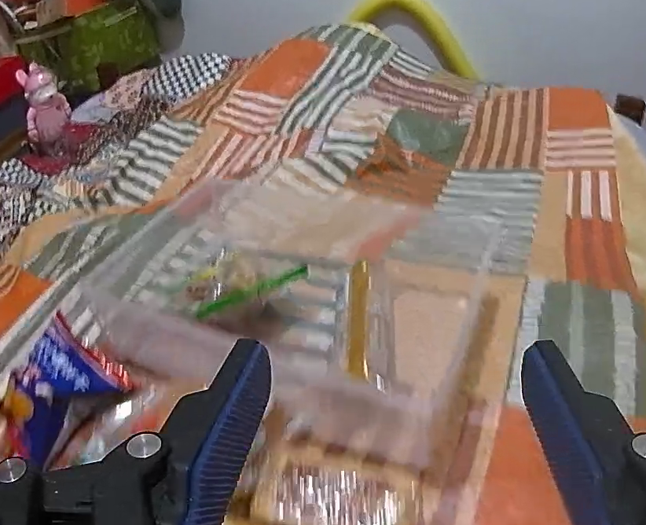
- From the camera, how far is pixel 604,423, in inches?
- about 2.9 inches
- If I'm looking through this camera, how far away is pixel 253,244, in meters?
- about 0.458 meters
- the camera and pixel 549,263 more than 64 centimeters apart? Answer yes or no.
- no
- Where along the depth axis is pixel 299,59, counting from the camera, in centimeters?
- about 83.7 centimeters
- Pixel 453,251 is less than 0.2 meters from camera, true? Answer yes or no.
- no
